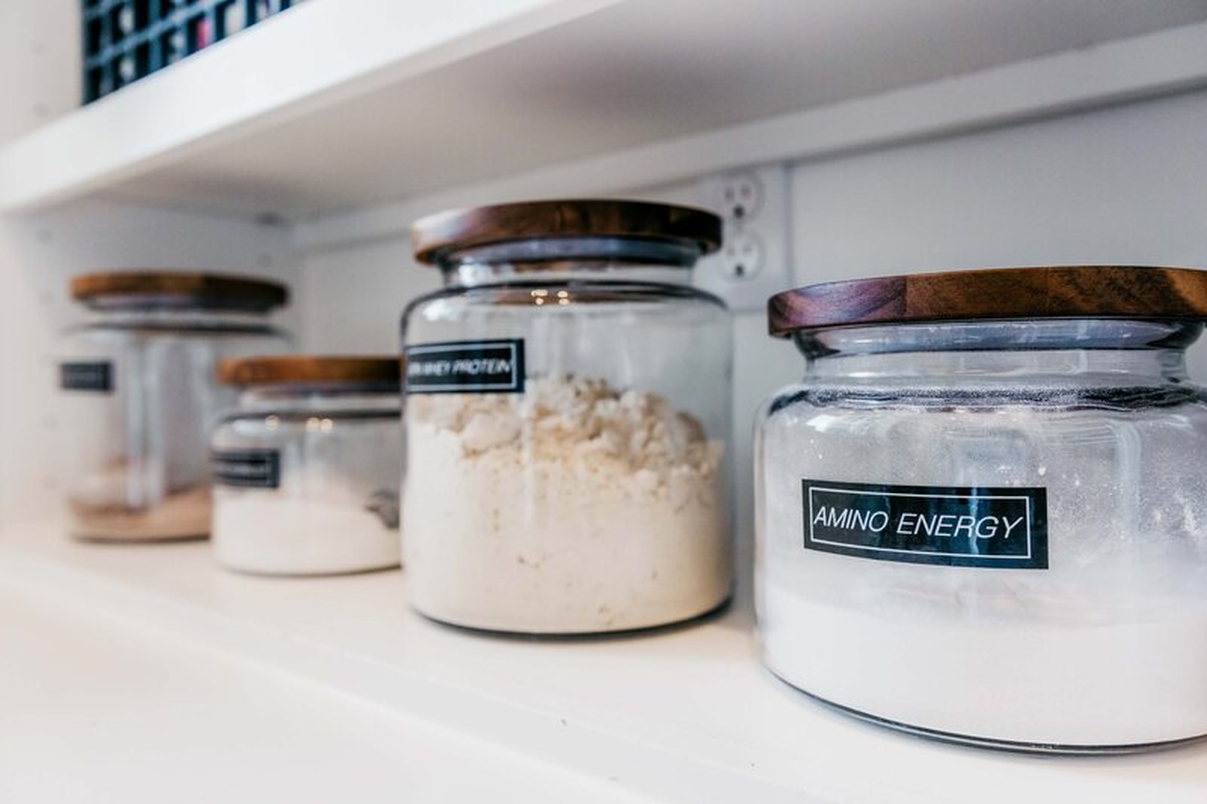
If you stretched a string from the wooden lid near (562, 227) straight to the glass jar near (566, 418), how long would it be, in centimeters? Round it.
9 cm
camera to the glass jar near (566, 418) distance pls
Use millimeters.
612 mm
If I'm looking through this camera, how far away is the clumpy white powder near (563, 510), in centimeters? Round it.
60 cm
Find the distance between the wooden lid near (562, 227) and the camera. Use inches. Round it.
23 in
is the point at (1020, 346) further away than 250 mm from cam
yes
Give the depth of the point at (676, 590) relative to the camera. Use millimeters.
618 mm
